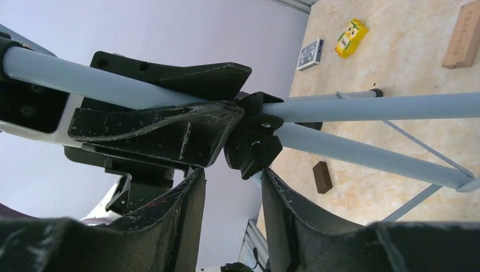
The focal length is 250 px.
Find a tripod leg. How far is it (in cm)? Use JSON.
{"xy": [300, 138], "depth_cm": 18.0}
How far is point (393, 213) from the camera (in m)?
0.325
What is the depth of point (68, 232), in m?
0.033
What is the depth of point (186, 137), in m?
0.160
